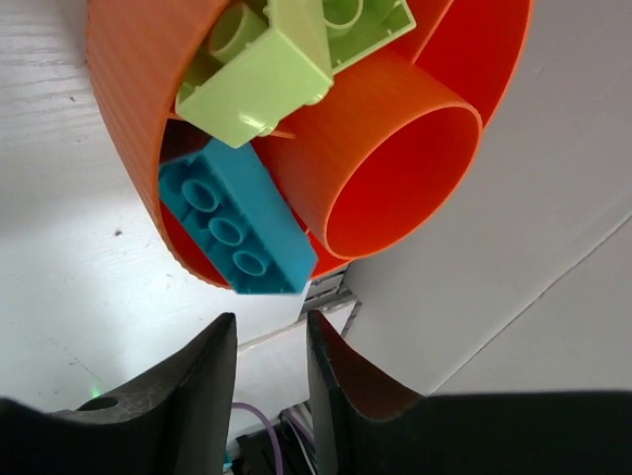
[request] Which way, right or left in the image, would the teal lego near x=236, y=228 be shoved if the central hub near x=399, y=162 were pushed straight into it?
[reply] left
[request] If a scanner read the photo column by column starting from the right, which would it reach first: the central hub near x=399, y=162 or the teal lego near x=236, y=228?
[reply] the central hub
